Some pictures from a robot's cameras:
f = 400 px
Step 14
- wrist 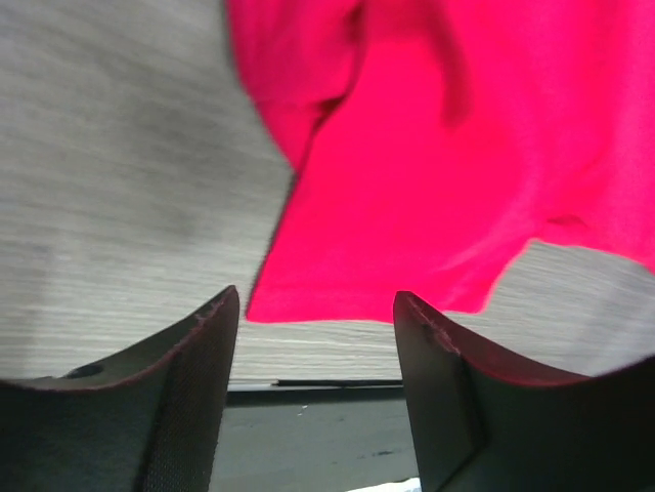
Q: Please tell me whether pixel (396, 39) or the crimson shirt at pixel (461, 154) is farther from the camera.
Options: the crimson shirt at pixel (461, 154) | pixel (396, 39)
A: the crimson shirt at pixel (461, 154)
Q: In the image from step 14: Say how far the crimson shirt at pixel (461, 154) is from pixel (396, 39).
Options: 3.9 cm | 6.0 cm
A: 6.0 cm
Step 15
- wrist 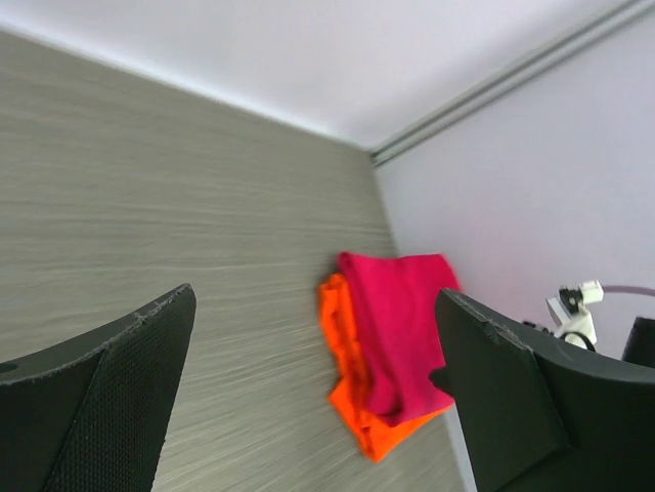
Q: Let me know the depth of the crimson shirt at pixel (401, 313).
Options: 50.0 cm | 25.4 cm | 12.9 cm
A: 50.0 cm
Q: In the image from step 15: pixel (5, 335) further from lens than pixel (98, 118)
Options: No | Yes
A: No
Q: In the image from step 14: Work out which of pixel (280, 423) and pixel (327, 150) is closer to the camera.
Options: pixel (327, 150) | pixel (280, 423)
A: pixel (327, 150)
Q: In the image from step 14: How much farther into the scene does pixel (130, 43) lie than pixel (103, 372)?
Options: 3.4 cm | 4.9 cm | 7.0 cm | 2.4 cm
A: 4.9 cm
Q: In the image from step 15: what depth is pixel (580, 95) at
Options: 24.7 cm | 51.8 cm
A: 51.8 cm
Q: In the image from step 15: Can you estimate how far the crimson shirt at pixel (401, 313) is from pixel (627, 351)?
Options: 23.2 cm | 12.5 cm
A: 23.2 cm
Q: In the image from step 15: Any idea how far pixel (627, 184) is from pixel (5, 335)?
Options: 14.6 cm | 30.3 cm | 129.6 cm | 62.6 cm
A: 62.6 cm
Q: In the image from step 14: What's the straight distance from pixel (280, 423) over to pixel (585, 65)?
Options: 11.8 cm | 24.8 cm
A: 24.8 cm
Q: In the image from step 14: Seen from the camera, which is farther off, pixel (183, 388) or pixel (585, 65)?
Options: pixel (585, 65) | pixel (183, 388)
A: pixel (585, 65)
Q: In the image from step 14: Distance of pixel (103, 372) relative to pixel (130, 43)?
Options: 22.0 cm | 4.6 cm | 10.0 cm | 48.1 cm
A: 10.0 cm
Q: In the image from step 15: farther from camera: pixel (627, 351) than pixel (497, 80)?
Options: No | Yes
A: No
